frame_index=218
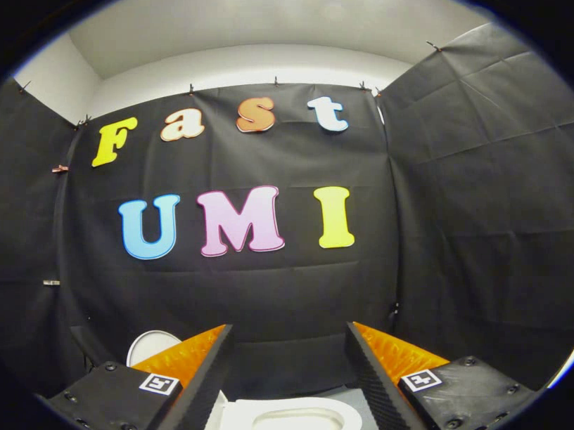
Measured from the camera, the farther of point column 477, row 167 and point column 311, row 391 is point column 311, row 391.
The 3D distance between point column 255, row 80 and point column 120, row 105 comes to 38 inches.
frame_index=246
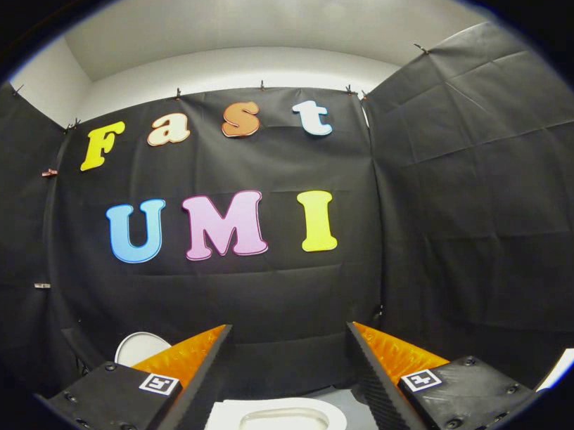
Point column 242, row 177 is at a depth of 40 inches.
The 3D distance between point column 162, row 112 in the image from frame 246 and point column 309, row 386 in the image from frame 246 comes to 73 inches.
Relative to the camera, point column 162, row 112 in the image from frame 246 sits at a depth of 41 inches.
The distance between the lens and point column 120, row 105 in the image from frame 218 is 43 inches.
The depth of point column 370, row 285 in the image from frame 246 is 40 inches.
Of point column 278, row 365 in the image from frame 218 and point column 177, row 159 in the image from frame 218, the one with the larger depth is point column 177, row 159 in the image from frame 218.
